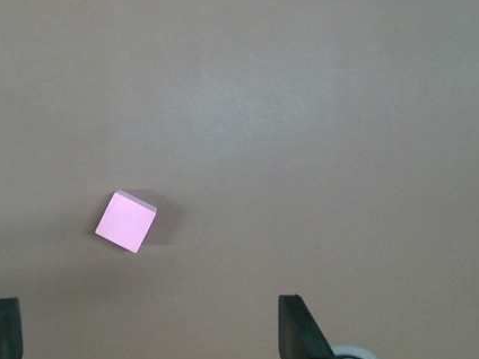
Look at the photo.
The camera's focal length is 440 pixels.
### Sideways move to line up with the loose pink block located at 124,222, please.
5.9cm to the left

### In the direction the gripper is pointing, how far off is the loose pink block located at 124,222?
About 40.7cm

